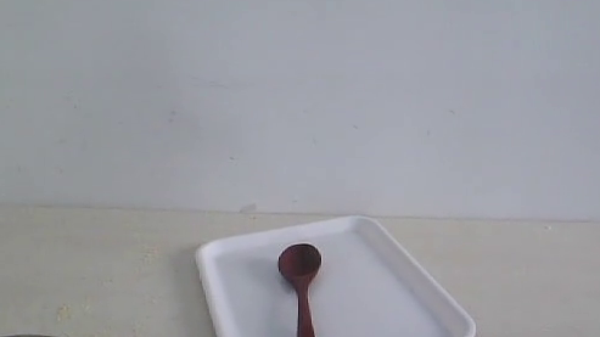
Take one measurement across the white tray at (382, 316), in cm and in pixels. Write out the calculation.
True span ≈ 19.5 cm
Edges: (215, 327), (426, 272)
Span in the image = √((426 − 215)² + (327 − 272)²) = 218 px
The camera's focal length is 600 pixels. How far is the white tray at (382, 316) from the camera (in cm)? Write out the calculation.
Distance = focal length × true span / span in the image = 600 × 19.5 / 218 = 53.7 cm
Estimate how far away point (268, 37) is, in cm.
60.9
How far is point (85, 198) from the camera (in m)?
0.72
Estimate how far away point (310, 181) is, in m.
0.69
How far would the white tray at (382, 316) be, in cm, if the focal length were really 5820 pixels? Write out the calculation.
Distance = focal length × true span / span in the image = 5820 × 19.5 / 218 = 520.6 cm
